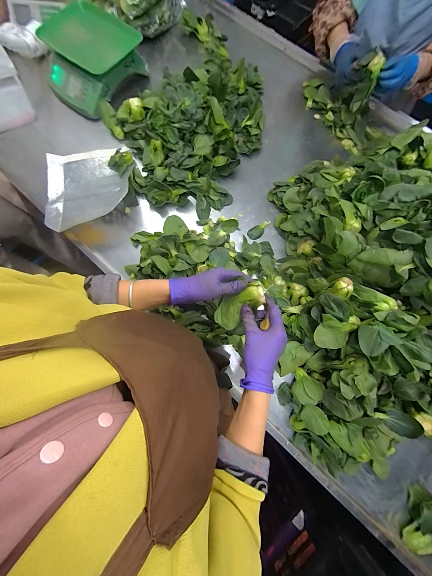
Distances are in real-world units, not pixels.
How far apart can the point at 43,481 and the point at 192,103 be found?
0.81m

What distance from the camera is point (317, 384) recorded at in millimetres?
522

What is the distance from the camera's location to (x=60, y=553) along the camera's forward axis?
0.355 feet

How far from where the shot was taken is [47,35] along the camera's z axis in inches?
26.23

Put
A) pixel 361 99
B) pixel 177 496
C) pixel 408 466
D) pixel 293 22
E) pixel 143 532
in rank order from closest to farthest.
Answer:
pixel 143 532, pixel 177 496, pixel 408 466, pixel 361 99, pixel 293 22

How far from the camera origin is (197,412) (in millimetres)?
257

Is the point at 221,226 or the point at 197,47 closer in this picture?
the point at 221,226

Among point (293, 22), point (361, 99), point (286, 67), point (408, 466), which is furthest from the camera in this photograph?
point (293, 22)

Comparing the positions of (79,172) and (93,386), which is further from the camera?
(79,172)

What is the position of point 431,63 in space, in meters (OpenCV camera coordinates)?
(0.601, -0.624, 0.587)

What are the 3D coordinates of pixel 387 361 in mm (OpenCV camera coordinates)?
(325, 140, 400)

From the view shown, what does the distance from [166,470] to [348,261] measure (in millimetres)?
458

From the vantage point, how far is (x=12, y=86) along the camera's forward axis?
71.9 cm

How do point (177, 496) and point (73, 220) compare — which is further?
point (73, 220)

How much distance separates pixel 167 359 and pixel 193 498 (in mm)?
124

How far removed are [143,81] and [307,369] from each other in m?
1.12

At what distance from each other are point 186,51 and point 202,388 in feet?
4.09

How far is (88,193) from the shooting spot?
25.59 inches

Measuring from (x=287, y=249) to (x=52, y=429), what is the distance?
24.38 inches

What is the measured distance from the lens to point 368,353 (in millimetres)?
405

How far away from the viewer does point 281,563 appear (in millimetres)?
619

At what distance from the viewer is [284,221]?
64.3 centimetres

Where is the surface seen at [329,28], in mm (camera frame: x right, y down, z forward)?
(355, -811, 659)
